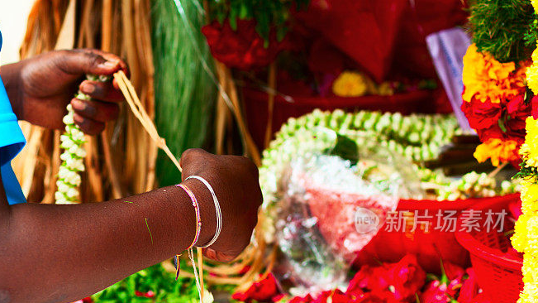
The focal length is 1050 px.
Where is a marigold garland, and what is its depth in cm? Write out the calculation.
Pixel: (495, 104)
Opposite edges: (486, 52), (503, 162)
Size in the image = sqrt((503 - 486)^2 + (162 - 52)^2) = 111 px
True size ≈ 15.4 cm
Distance from the camera = focal length * true size / size in the image = 1050 * 15.4 / 111 = 145.7 cm
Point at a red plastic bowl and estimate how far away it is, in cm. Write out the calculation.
Pixel: (424, 235)
Opposite edges: (354, 263), (516, 197)
Size in the image = sqrt((516 - 354)^2 + (263 - 197)^2) = 175 px
True size ≈ 28.9 cm
Distance from the camera = focal length * true size / size in the image = 1050 * 28.9 / 175 = 173.4 cm
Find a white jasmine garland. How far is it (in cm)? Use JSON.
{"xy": [63, 197], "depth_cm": 157.2}
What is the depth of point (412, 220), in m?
1.72
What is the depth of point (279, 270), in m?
1.90
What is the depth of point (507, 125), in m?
1.45
